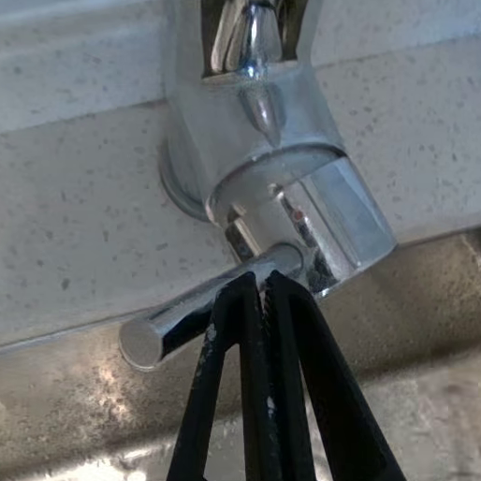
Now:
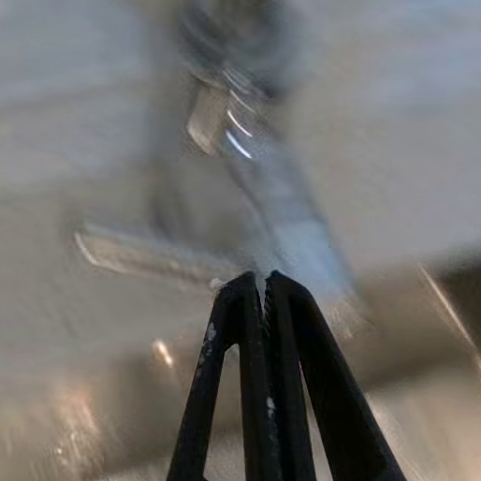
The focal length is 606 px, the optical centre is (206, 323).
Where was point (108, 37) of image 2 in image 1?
out of view
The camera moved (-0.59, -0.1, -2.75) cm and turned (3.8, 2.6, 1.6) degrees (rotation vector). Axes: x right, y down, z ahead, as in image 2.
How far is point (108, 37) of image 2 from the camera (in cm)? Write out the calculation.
Match in image 1: out of view, so can't triangulate
Depth ≈ 31.1 cm
